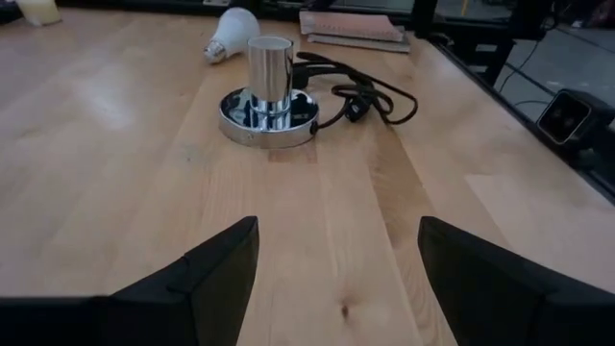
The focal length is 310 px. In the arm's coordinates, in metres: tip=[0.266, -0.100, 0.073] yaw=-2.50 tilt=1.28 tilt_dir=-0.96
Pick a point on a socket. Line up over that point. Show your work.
Socket: pixel (269, 91)
Spot straight below the gripper: (310, 340)
Error right in the image ~ -0.045 m
Error up in the image ~ 0.199 m
Image right, in the arm's axes = (cos(yaw), sin(yaw)) = (cos(-2.50), sin(-2.50)) = (-0.801, -0.598)
Image up, in the arm's axes = (-sin(yaw), cos(yaw)) = (0.598, -0.801)
Move = error right * image right + error up * image up = -0.045 * (-0.801, -0.598) + 0.199 * (0.598, -0.801) = (0.155, -0.132) m
New position = tip + move = (0.266, -0.100) + (0.155, -0.132) = (0.421, -0.232) m
Distance to move = sqrt(0.155**2 + (-0.132)**2) = 0.204 m
Already lined up (within 0.02 m)? 0.204 >= 0.02, so no
